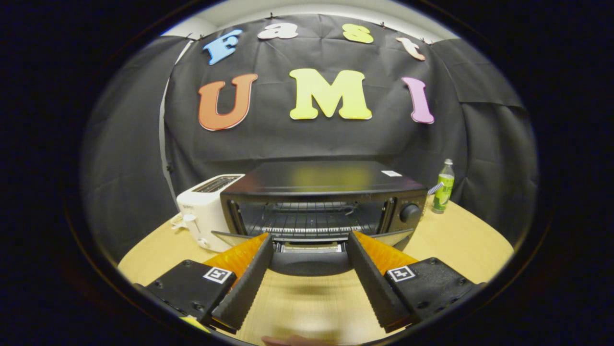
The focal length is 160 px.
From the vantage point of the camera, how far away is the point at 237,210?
228 millimetres

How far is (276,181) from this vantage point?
257 millimetres

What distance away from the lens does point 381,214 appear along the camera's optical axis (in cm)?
23.6

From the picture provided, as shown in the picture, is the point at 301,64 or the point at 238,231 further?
the point at 301,64

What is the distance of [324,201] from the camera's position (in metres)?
0.208

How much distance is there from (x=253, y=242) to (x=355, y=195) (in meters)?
0.143

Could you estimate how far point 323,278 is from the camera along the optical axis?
0.807 ft

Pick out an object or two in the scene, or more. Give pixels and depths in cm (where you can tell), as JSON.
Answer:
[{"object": "green bottle", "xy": [444, 188]}, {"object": "white slot toaster", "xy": [206, 207], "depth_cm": 24.7}, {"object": "control knob", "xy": [410, 213], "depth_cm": 20.2}, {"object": "black toaster oven", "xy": [322, 180], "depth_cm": 25.6}, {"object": "wire rack", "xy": [312, 219]}]

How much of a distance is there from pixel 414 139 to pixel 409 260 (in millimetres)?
732

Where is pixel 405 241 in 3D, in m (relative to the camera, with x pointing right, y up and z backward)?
(0.178, -0.135, -0.234)

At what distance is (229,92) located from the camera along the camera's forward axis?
0.549 meters

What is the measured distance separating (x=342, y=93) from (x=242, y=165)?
556mm

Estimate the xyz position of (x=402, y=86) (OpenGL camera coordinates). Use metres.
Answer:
(0.474, 0.548, -0.568)

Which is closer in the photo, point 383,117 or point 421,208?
point 421,208

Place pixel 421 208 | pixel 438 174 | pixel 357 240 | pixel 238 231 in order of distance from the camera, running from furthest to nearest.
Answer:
1. pixel 438 174
2. pixel 238 231
3. pixel 421 208
4. pixel 357 240

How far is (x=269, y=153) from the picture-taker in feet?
1.958

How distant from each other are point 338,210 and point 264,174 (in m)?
0.229

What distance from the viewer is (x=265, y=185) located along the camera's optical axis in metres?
0.241
